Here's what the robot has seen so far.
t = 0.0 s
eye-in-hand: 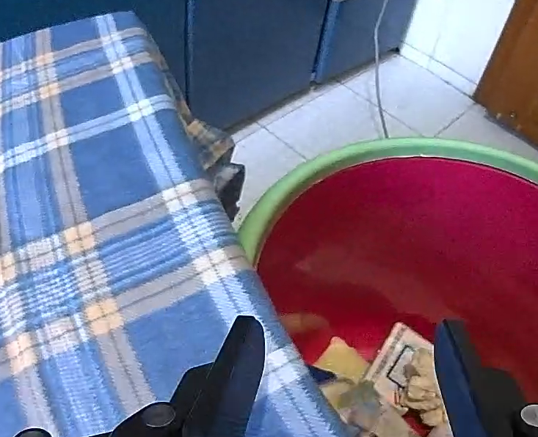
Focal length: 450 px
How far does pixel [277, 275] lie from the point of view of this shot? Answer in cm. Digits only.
26.8

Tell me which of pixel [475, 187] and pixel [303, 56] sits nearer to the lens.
pixel [475, 187]

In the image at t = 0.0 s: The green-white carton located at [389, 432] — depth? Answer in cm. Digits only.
32.4

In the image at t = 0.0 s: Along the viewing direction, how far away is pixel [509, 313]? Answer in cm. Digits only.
32.5

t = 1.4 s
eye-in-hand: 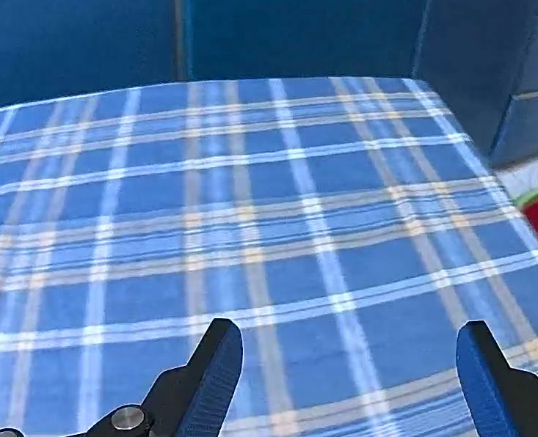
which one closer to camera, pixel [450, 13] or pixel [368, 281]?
pixel [368, 281]

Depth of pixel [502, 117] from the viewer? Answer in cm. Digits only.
110.4

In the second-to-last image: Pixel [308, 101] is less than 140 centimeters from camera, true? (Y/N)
Y

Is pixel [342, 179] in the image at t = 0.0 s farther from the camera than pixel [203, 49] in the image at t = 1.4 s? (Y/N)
N

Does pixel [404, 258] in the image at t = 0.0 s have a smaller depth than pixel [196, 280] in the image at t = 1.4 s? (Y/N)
N

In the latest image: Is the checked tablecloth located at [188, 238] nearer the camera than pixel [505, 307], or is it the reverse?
pixel [505, 307]

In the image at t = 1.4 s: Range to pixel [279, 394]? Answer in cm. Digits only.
22.5

